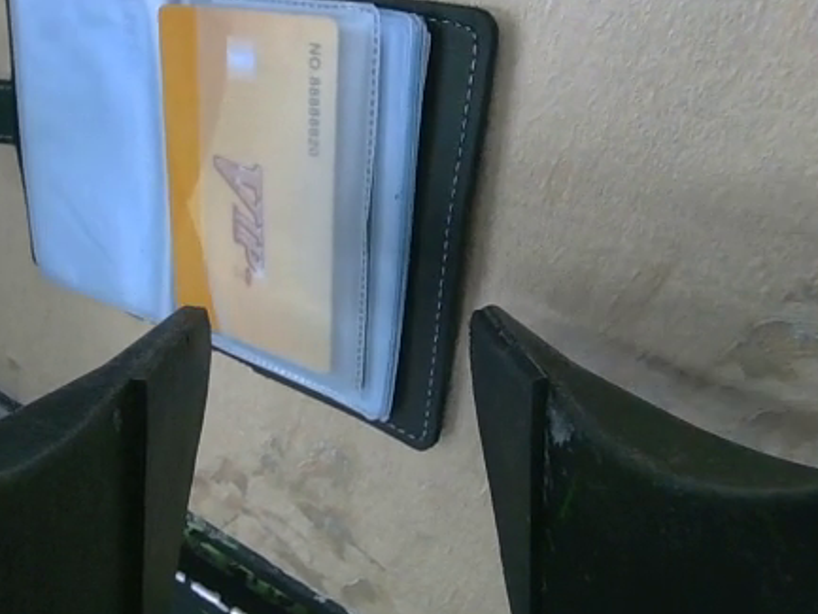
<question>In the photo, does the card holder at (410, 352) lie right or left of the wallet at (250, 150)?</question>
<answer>right</answer>
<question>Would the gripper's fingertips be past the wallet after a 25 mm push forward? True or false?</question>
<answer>False.</answer>
